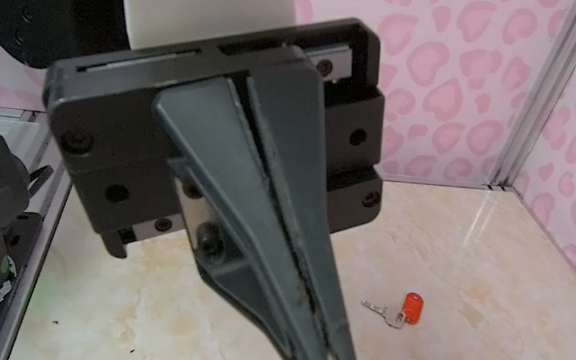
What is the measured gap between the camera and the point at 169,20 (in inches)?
5.74

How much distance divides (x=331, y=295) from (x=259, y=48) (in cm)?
8.5

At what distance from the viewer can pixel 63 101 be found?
0.123m

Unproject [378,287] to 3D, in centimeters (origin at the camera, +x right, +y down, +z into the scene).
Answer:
(11.5, 12.6, 55.4)

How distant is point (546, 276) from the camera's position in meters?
0.629

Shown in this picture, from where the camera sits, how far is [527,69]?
75.7 centimetres

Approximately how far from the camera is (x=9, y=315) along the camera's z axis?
452mm

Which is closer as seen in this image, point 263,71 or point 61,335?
point 263,71

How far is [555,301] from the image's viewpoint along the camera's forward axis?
0.590m

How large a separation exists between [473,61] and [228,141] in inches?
28.62

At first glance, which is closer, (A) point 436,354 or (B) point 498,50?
(A) point 436,354

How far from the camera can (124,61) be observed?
0.141m

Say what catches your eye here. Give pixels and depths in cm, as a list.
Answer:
- red-tagged key (409, 307): 52.8 cm

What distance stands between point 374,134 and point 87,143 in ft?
0.301

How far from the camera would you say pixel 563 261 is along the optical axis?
25.87 inches

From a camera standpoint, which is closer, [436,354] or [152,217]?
[152,217]

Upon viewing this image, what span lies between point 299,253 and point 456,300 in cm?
51.8

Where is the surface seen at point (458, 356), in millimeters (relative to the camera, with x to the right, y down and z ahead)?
(193, 187, 490)
